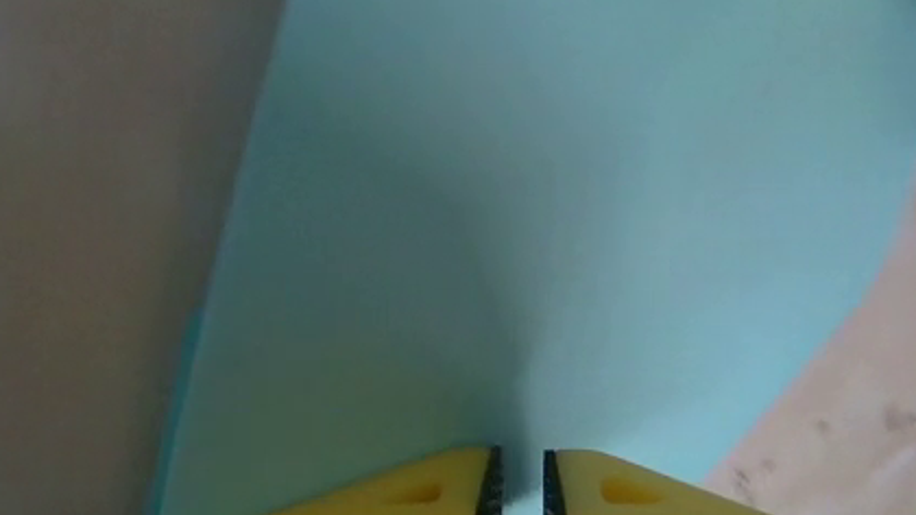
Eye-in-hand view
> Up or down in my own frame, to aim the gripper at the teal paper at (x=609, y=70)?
up
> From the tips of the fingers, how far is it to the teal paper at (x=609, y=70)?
0.046m
